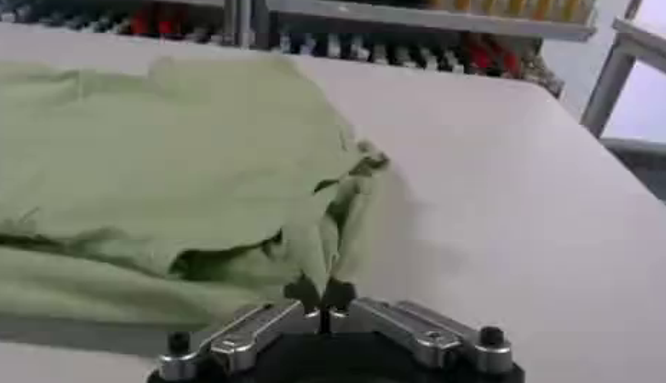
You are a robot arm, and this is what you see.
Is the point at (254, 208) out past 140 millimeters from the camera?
Yes
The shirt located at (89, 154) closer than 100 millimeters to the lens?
No
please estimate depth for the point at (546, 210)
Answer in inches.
About 14.9 inches
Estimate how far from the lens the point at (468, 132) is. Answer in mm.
About 489 millimeters
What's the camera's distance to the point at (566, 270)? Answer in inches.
About 12.5 inches
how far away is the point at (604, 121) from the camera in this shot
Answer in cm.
About 124.0 centimeters
